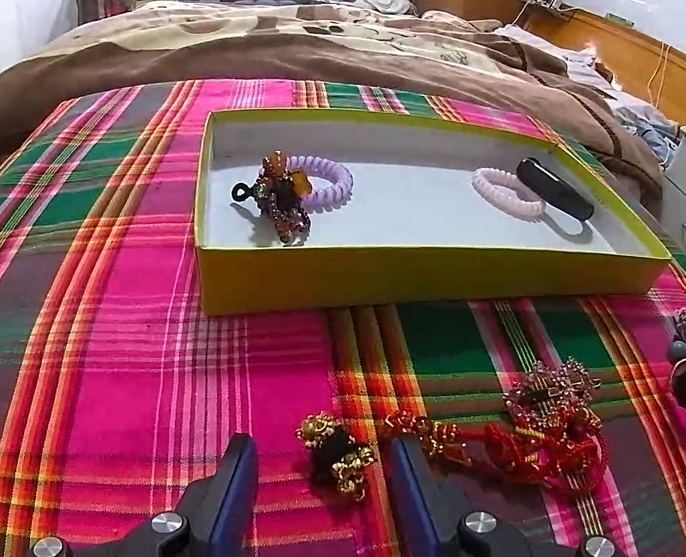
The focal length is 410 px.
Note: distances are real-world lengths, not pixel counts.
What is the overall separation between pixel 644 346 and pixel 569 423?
0.336ft

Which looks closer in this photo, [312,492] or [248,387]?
[312,492]

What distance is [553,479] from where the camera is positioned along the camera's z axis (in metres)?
0.121

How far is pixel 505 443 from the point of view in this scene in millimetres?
121

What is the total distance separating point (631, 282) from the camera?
209mm

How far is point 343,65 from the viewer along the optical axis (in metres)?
0.720

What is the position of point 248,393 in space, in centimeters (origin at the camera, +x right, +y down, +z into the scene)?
(-3.3, 3.9, 13.5)

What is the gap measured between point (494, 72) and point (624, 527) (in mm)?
1219

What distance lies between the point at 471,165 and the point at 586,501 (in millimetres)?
247

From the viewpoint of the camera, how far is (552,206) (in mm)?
254

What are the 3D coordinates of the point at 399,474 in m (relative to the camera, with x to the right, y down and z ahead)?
(0.015, 0.050, 0.096)

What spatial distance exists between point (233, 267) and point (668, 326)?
0.864 feet

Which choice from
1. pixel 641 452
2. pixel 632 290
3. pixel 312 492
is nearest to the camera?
pixel 312 492

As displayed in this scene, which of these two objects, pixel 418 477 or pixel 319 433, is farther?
pixel 319 433

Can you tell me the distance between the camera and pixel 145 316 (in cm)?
15.3

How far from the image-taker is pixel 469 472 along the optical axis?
12.4 centimetres

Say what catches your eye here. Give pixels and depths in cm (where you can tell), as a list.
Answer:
- black-and-gold hair tie (335, 458)
- black watch band (555, 188)
- purple coil tie (328, 183)
- red knotted ornament (532, 445): 12.2 cm
- yellow-green box (425, 278): 16.8 cm
- brown blanket (265, 51): 72.5 cm

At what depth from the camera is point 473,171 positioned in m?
0.294
